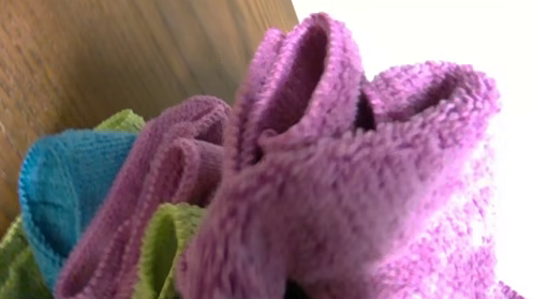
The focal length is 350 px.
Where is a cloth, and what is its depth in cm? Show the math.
Position in the image: (74, 160)
Endpoints: (22, 171), (93, 211)
Apparent span = √((93 - 22)² + (211 - 171)²) = 81 px
True span ≈ 2.7 cm
Distance from the camera = focal length × true span / apparent span = 350 × 2.7 / 81 = 11.7 cm
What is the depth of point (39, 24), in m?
0.155
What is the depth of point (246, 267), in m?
0.065
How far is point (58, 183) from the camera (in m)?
0.116
